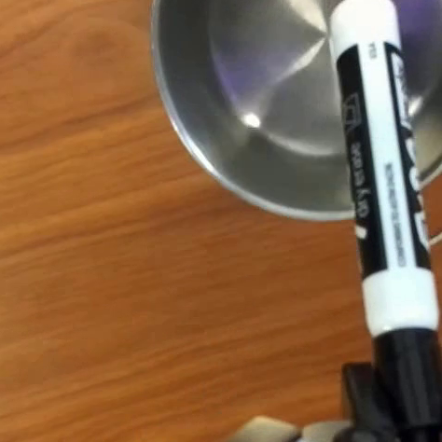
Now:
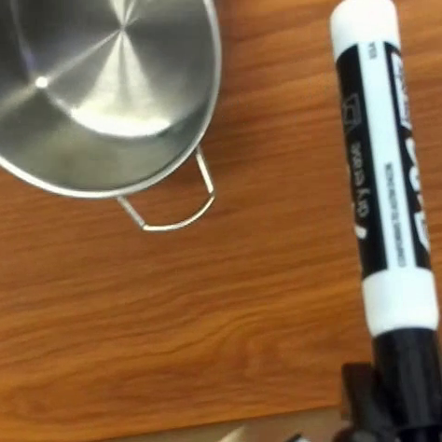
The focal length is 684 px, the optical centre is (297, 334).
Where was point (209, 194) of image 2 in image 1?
hidden
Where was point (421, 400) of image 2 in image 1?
on the gripper
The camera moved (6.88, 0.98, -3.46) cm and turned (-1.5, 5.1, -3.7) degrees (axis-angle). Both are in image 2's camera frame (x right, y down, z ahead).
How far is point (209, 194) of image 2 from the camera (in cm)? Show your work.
In image 1: hidden, so can't triangulate
Depth by eye ≈ 32.0 cm
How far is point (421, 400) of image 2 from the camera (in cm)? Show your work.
In image 1: it moves with the camera, so can't triangulate
Depth by eye ≈ 15.0 cm
